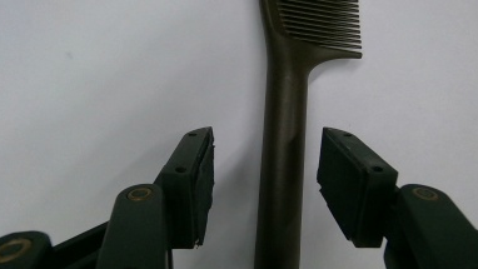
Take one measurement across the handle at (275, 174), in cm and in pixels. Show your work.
Actual span ≈ 1.8 cm
Endpoints: (260, 173), (301, 176)
Span in the image = sqrt((301 - 260)^2 + (176 - 173)^2) = 41 px
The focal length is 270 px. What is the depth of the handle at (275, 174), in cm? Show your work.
Distance from the camera = focal length * actual span / span in the image = 270 * 1.8 / 41 = 11.9 cm
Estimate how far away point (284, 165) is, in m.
0.12
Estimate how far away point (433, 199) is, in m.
0.07
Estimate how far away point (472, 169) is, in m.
0.14
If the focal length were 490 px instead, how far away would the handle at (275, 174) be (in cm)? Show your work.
Distance from the camera = focal length * actual span / span in the image = 490 * 1.8 / 41 = 21.5 cm
